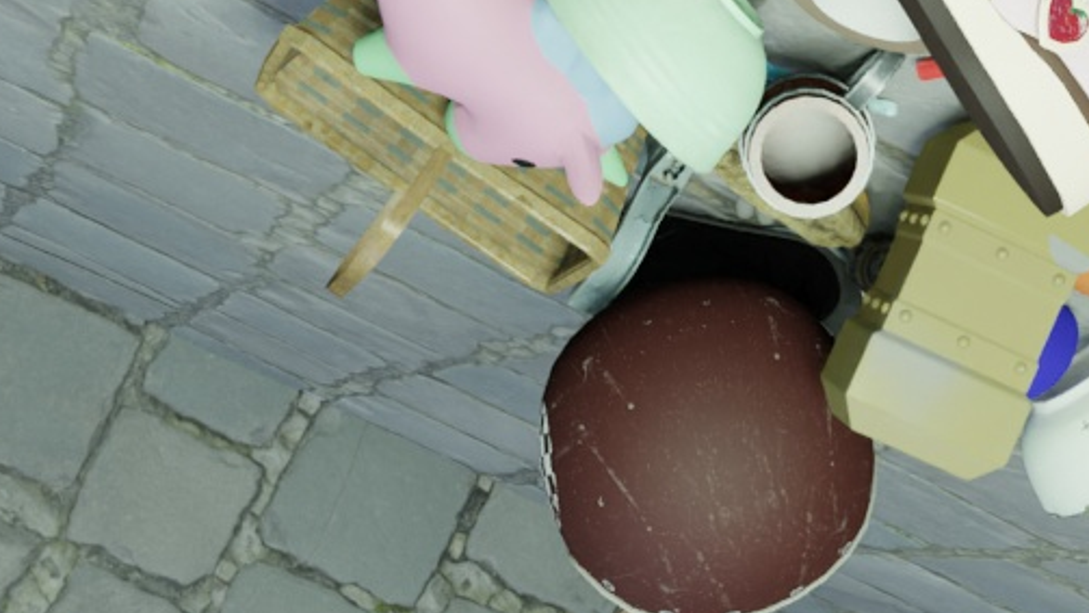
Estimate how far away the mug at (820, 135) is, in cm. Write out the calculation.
Endpoints: (903, 57), (763, 210)
Physical size ≈ 11.8 cm
Size in pixels = sqrt((903 - 763)^2 + (210 - 57)^2) = 207 px
Focal length ≈ 1990 px
Depth = focal length * physical size / size in pixels = 1990 * 11.8 / 207 = 113.4 cm
